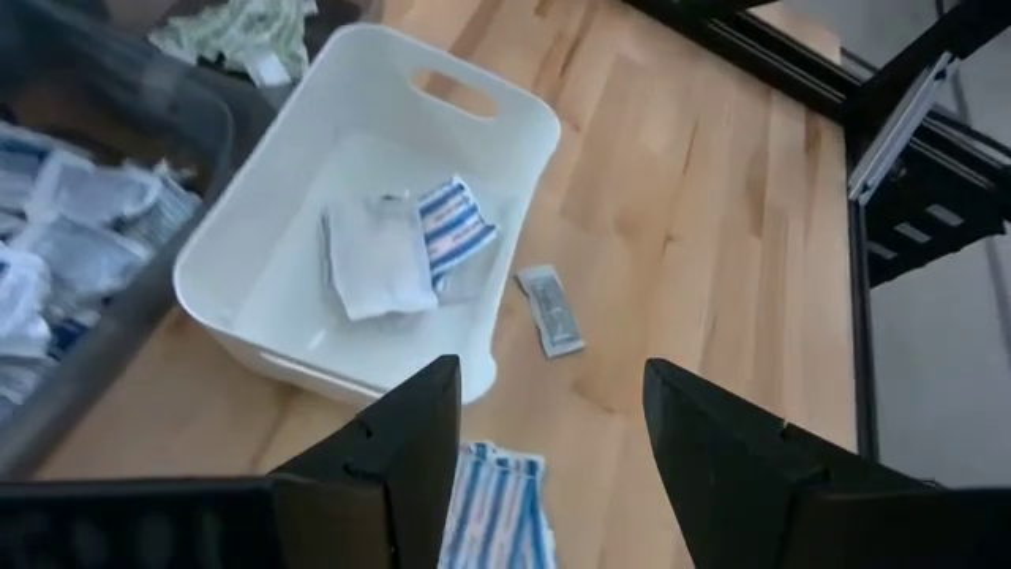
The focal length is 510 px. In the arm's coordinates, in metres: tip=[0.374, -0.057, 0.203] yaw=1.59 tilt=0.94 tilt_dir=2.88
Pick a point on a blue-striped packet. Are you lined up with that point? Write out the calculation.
Blue-striped packet: pixel (458, 229)
Going straight down, the gripper lands at: (397, 505)
Offset right in the picture ~ 0.015 m
Offset up in the picture ~ 0.158 m
Picture right, in the arm's axes = (cos(yaw), sin(yaw)) = (cos(1.59), sin(1.59)) = (-0.019, 1.000)
Picture up, in the arm's axes = (-sin(yaw), cos(yaw)) = (-1.000, -0.019)
Move = offset right * picture right + offset up * picture up = 0.015 * (-0.019, 1.000) + 0.158 * (-1.000, -0.019) = (-0.158, 0.012) m
Goal = tip + move = (0.374, -0.057) + (-0.158, 0.012) = (0.216, -0.045) m
Length of the move = sqrt((-0.158)**2 + 0.012**2) = 0.158 m
Lined up (within 0.02 m)? 0.158 >= 0.02, so no
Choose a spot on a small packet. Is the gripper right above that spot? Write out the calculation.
Small packet: pixel (563, 342)
Going straight down, the gripper lands at: (397, 505)
Offset right in the picture ~ 0.093 m
Offset up in the picture ~ 0.102 m
Picture right, in the arm's axes = (cos(yaw), sin(yaw)) = (cos(1.59), sin(1.59)) = (-0.019, 1.000)
Picture up, in the arm's axes = (-sin(yaw), cos(yaw)) = (-1.000, -0.019)
Move = offset right * picture right + offset up * picture up = 0.093 * (-0.019, 1.000) + 0.102 * (-1.000, -0.019) = (-0.104, 0.091) m
Goal = tip + move = (0.374, -0.057) + (-0.104, 0.091) = (0.270, 0.034) m
Length of the move = sqrt((-0.104)**2 + 0.091**2) = 0.138 m
Lined up (within 0.02 m)? 0.138 >= 0.02, so no
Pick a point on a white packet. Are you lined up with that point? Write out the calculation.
White packet: pixel (26, 334)
Going straight down, the gripper lands at: (397, 505)
Offset right in the picture ~ -0.165 m
Offset up in the picture ~ 0.050 m
Picture right, in the arm's axes = (cos(yaw), sin(yaw)) = (cos(1.59), sin(1.59)) = (-0.019, 1.000)
Picture up, in the arm's axes = (-sin(yaw), cos(yaw)) = (-1.000, -0.019)
Move = offset right * picture right + offset up * picture up = -0.165 * (-0.019, 1.000) + 0.050 * (-1.000, -0.019) = (-0.047, -0.166) m
Goal = tip + move = (0.374, -0.057) + (-0.047, -0.166) = (0.327, -0.223) m
Length of the move = sqrt((-0.047)**2 + (-0.166)**2) = 0.173 m
Lined up (within 0.02 m)? 0.173 >= 0.02, so no
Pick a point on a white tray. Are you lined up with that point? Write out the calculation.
White tray: pixel (364, 135)
Going straight down, the gripper lands at: (397, 505)
Offset right in the picture ~ -0.054 m
Offset up in the picture ~ 0.228 m
Picture right, in the arm's axes = (cos(yaw), sin(yaw)) = (cos(1.59), sin(1.59)) = (-0.019, 1.000)
Picture up, in the arm's axes = (-sin(yaw), cos(yaw)) = (-1.000, -0.019)
Move = offset right * picture right + offset up * picture up = -0.054 * (-0.019, 1.000) + 0.228 * (-1.000, -0.019) = (-0.227, -0.058) m
Goal = tip + move = (0.374, -0.057) + (-0.227, -0.058) = (0.147, -0.115) m
Length of the move = sqrt((-0.227)**2 + (-0.058)**2) = 0.234 m
Lined up (within 0.02 m)? 0.234 >= 0.02, so no
